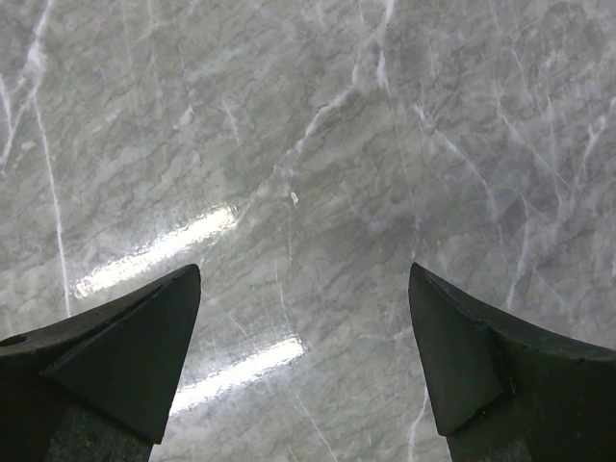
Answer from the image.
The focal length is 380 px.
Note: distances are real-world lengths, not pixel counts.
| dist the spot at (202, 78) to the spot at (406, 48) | 125 millimeters |
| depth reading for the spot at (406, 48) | 223 millimeters |
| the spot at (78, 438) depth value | 76 millimeters |
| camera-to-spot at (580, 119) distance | 220 millimeters |
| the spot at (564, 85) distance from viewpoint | 220 millimeters |
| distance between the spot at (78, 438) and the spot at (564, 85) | 273 millimeters |
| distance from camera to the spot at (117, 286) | 243 millimeters |
